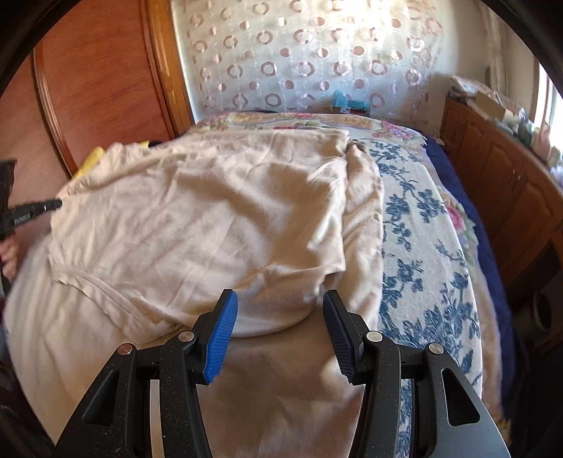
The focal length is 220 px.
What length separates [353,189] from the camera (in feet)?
0.657

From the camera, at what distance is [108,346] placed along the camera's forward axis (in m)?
0.123

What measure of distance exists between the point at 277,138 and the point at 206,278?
8.26 inches

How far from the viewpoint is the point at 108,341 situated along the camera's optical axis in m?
0.127

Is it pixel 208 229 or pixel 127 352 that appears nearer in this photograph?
pixel 127 352

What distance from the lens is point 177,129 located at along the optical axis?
3.776 ft

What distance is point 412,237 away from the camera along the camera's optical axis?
0.571 ft

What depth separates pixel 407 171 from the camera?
23.7 cm

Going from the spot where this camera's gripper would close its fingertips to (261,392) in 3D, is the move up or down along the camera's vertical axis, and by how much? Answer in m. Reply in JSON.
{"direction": "down", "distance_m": 0.051}

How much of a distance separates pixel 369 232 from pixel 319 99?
1.870 m

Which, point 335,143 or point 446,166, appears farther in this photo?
point 446,166

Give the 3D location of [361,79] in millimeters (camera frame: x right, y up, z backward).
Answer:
(657, 1322, -1336)

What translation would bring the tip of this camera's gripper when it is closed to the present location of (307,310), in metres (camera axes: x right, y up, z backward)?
(0.015, -0.007, -0.002)

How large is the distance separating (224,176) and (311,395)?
0.222 metres

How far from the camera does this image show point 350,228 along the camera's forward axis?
17.1 cm

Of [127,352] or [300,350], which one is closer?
[127,352]

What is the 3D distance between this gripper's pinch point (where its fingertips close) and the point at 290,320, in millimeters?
13

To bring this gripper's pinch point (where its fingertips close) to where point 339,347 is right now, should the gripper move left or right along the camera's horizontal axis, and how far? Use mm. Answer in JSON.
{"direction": "right", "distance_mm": 24}

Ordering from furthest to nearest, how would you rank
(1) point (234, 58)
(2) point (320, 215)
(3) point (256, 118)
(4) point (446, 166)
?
1. (1) point (234, 58)
2. (3) point (256, 118)
3. (4) point (446, 166)
4. (2) point (320, 215)

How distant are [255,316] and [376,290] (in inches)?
3.21

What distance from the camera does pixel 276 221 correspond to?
7.48 inches

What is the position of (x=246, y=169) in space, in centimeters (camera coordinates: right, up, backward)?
(-4.0, 8.2, -24.0)

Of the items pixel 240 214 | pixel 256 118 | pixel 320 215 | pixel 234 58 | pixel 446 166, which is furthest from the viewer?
pixel 234 58

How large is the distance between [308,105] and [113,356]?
2.027 meters

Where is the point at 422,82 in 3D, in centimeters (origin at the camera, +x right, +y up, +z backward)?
(114.5, 129.0, -113.3)

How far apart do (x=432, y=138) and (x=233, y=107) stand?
173.4 centimetres

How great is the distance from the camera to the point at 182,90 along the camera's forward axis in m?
1.571
